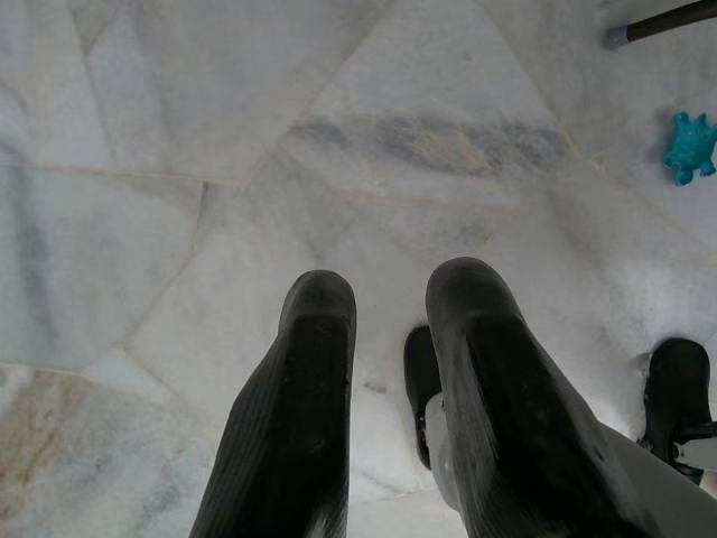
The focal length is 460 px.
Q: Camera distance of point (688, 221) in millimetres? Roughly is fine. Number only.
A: 610
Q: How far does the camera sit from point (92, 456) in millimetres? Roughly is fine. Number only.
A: 683
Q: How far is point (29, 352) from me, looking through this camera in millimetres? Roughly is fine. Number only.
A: 695
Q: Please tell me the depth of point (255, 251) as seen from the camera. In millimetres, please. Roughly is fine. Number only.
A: 660
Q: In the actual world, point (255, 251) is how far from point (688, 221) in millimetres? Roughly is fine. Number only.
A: 598
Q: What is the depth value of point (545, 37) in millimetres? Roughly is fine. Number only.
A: 624
